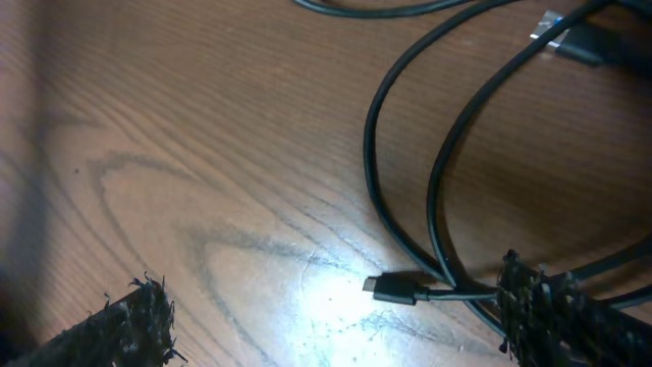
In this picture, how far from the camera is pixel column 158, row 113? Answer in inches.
That's 9.2 in.

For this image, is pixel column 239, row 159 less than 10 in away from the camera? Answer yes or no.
yes

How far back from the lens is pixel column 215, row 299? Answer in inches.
It's about 8.1 in away.

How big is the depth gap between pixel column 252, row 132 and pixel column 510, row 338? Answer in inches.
4.8 in behind.

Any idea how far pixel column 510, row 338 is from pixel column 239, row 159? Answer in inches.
roughly 6.6 in

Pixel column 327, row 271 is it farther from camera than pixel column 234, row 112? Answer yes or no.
no

